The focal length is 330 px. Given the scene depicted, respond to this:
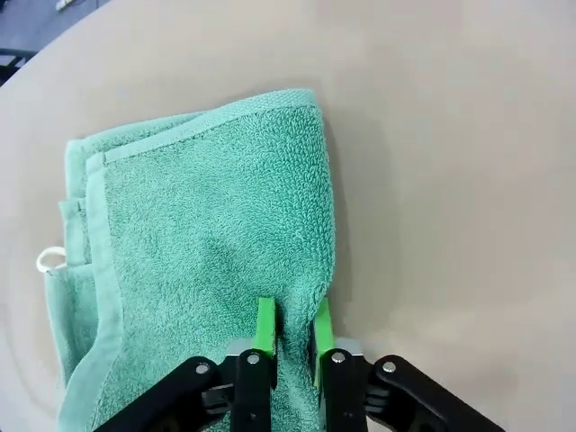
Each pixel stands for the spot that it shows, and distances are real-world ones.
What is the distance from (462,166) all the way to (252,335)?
126mm

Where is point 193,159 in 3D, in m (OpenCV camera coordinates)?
(-0.045, -0.030, 0.147)

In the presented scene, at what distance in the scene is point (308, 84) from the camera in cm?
15.0

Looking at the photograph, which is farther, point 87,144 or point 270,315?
point 87,144

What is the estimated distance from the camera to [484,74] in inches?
5.01

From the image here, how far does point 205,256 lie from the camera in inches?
5.81

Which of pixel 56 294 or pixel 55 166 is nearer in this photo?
pixel 56 294

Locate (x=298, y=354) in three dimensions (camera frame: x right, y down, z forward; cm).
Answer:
(0.4, 5.8, 13.7)

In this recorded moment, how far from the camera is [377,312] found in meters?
0.157

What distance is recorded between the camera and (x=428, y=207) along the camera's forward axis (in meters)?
0.144

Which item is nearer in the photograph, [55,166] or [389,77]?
[389,77]

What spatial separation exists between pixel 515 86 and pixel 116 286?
0.236 meters

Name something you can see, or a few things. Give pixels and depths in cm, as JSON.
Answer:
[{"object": "tan table", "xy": [459, 180], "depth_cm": 13.8}, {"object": "green towel", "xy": [208, 253], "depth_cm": 14.7}]

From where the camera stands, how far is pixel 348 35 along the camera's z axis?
0.142 metres

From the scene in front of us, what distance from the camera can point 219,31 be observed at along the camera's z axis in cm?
15.7

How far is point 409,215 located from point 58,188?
23.7cm

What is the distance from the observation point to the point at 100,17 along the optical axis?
177mm

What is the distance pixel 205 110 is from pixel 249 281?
0.093m
